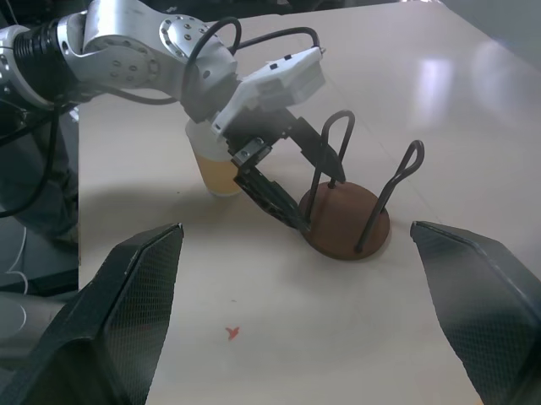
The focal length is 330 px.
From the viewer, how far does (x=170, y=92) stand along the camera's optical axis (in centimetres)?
28.2

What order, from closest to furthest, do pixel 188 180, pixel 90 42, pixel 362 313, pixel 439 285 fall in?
pixel 439 285 → pixel 90 42 → pixel 362 313 → pixel 188 180

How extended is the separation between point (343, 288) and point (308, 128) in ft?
0.534

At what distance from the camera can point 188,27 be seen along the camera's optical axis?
0.859 feet

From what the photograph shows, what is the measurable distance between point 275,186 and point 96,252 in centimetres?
21.7

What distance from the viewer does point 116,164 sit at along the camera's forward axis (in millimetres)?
427

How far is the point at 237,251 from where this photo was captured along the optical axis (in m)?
0.354

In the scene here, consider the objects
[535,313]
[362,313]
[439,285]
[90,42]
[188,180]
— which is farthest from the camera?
[188,180]

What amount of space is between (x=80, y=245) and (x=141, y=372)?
1.116ft

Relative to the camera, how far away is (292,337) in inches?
12.01

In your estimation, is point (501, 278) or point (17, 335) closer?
point (501, 278)

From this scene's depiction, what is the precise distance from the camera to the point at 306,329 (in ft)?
1.017

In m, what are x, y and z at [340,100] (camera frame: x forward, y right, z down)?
(0.510, 0.114, -0.156)

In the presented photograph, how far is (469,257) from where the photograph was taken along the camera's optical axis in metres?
0.075

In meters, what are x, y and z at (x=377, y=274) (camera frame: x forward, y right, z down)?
(0.344, 0.115, 0.075)

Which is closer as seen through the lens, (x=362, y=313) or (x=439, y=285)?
(x=439, y=285)

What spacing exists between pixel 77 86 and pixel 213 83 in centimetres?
11.7

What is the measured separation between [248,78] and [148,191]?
221 mm

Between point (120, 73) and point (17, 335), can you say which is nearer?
point (120, 73)

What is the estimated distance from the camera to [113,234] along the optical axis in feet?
1.205

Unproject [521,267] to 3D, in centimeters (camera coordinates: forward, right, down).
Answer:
(6.9, 5.4, 1.4)

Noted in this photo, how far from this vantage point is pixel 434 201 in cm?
39.9

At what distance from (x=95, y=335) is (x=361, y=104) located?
0.513 meters
